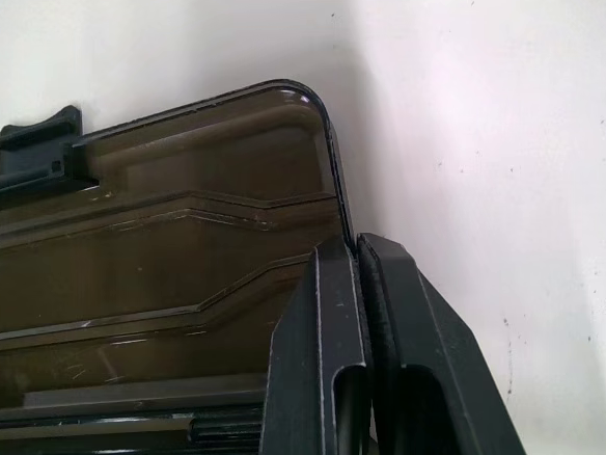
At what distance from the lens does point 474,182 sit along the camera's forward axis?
0.351ft

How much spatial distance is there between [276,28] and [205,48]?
24 millimetres

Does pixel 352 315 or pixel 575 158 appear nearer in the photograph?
pixel 352 315

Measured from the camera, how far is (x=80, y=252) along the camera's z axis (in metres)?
0.125

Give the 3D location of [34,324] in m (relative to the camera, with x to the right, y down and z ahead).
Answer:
(-0.084, 0.030, 0.126)

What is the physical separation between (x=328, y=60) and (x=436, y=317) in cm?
8.4

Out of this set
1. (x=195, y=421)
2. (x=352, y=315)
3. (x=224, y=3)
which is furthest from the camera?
(x=224, y=3)

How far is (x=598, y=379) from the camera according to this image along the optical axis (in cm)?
9.7

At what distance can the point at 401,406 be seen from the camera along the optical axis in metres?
0.060

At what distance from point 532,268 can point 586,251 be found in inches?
0.50

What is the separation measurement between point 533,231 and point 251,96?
3.17 inches

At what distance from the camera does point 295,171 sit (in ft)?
0.352

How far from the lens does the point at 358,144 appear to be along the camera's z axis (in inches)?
4.54

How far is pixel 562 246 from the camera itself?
10.1 cm

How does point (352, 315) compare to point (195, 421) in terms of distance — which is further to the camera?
point (195, 421)

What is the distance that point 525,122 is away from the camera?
0.105 meters

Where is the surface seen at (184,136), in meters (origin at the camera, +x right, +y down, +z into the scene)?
(-0.034, -0.026, 0.119)

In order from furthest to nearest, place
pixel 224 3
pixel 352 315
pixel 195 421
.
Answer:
pixel 224 3, pixel 195 421, pixel 352 315

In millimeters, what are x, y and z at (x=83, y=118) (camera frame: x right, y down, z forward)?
(-78, -38, 143)

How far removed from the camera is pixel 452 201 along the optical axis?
108 millimetres

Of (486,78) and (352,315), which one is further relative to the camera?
(486,78)

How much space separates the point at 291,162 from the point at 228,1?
0.063 m
